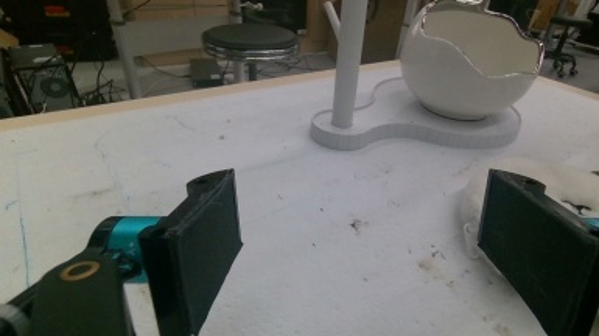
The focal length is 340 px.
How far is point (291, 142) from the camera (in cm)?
31.0
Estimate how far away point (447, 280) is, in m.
0.20
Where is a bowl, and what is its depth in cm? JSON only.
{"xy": [470, 81], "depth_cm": 30.3}
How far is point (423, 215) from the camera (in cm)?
24.2
